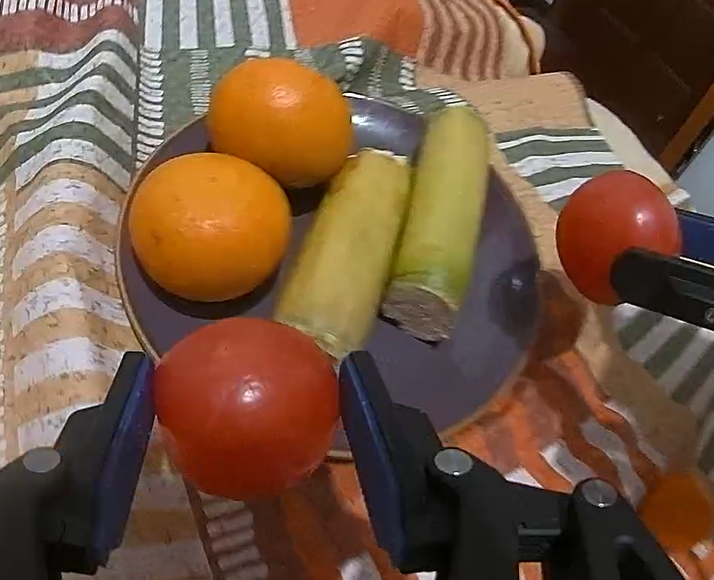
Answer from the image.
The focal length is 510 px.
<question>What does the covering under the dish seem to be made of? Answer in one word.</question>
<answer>Fabric</answer>
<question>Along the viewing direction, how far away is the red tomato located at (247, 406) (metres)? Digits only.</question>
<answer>0.104</answer>
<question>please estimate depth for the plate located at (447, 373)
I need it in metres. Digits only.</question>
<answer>0.210</answer>
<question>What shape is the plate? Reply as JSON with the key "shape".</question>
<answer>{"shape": "round"}</answer>
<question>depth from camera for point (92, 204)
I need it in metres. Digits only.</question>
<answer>0.186</answer>
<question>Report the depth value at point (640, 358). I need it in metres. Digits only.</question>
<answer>0.248</answer>
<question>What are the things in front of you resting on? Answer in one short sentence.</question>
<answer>A plate of produce rests on a patterned, striped cloth.</answer>
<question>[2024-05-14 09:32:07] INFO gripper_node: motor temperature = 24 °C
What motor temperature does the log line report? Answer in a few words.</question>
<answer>24 °C</answer>
